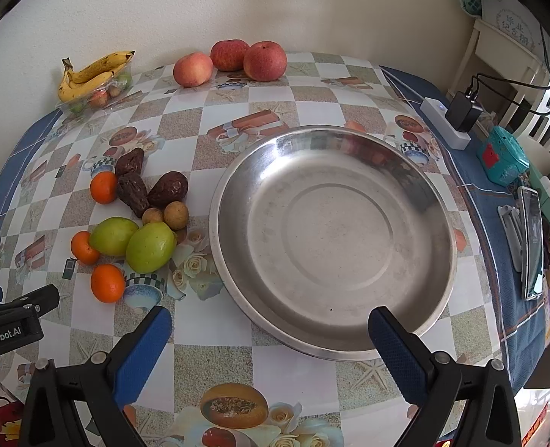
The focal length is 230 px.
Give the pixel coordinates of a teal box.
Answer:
[502, 163]

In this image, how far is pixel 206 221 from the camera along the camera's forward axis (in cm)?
22.0

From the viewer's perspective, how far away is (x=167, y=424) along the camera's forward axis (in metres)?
0.120

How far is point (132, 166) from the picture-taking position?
22.3 cm

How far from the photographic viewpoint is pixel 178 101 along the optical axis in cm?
31.5

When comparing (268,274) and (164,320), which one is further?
(268,274)

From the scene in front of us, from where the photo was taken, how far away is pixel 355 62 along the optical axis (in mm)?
400

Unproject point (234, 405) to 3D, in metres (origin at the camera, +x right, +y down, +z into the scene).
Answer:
(-0.030, 0.138, 0.136)

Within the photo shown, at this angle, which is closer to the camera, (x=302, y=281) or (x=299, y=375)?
(x=299, y=375)

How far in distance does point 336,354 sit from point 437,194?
0.193 metres

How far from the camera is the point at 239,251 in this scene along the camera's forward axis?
0.194 metres

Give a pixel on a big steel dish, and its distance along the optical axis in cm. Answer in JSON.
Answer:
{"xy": [332, 238], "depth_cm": 21.4}

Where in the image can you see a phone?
[531,237]

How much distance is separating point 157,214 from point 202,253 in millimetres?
58

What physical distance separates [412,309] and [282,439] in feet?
0.507

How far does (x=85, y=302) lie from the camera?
0.560 ft

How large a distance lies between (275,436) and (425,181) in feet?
0.917

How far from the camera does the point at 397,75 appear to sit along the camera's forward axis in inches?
16.50

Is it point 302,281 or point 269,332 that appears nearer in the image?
point 269,332

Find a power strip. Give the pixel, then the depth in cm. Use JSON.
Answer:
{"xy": [445, 122], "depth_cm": 29.8}

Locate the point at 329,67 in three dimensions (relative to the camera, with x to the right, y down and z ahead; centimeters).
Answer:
(11.2, -32.2, 39.1)
